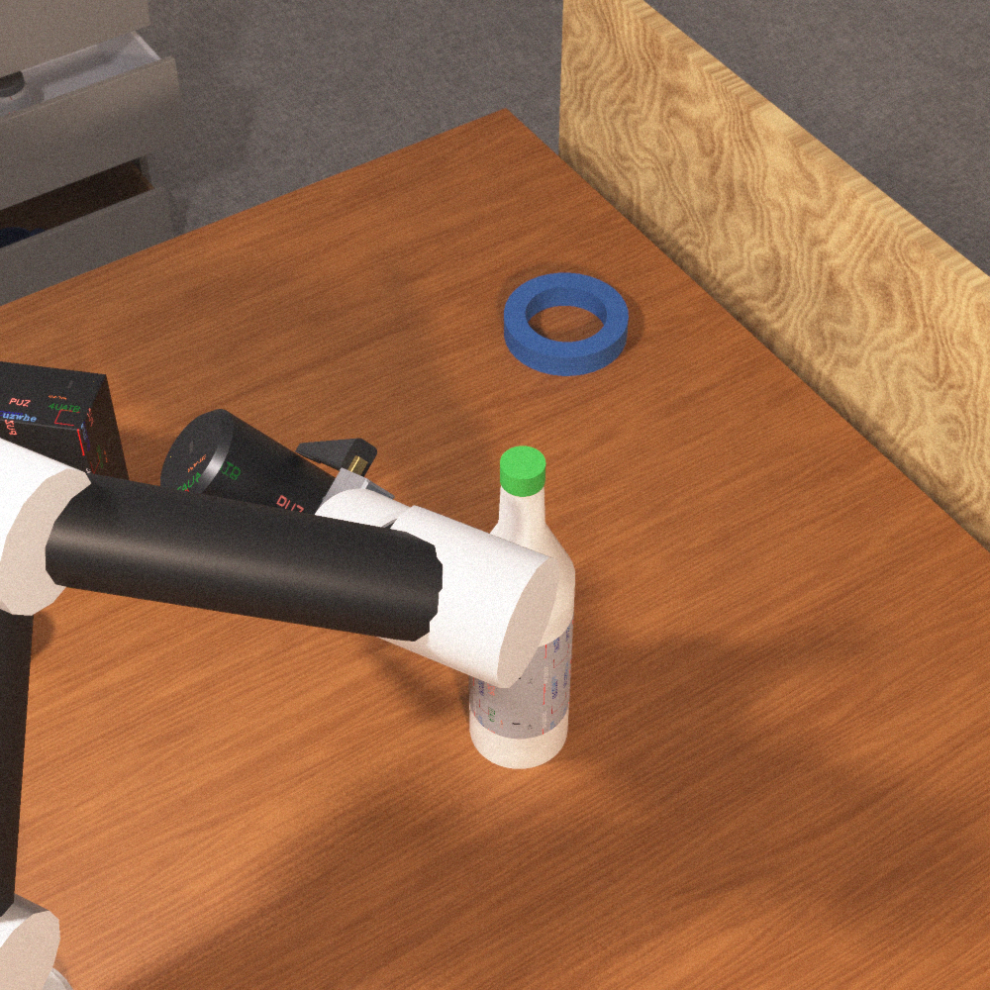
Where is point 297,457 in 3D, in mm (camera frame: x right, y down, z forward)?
(-143, -27, 1326)

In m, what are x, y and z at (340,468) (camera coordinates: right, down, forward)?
(-0.107, -0.018, 1.266)

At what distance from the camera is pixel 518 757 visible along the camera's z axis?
1387 millimetres

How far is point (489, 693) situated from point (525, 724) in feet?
0.129

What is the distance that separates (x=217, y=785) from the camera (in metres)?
1.388

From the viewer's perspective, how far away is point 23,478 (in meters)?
0.955

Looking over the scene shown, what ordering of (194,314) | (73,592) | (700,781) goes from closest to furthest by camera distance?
(700,781)
(73,592)
(194,314)

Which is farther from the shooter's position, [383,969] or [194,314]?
[194,314]

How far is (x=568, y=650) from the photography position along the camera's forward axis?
4.348 feet

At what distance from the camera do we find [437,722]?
4.681 feet

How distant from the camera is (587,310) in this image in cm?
174.3

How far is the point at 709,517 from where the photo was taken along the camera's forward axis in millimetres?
1568

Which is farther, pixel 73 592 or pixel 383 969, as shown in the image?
pixel 73 592

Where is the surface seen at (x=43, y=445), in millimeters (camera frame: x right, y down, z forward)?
(-353, -39, 1434)

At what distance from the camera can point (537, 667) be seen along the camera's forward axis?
1.305 meters

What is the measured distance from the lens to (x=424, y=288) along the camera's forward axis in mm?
1764

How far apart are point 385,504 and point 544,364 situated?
0.532 meters

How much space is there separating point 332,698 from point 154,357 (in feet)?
1.407

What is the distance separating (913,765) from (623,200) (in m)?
0.808

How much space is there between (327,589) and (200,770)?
1.343 feet

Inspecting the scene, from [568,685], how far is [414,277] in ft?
1.827

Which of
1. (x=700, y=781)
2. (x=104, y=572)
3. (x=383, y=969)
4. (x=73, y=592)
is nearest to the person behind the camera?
(x=104, y=572)
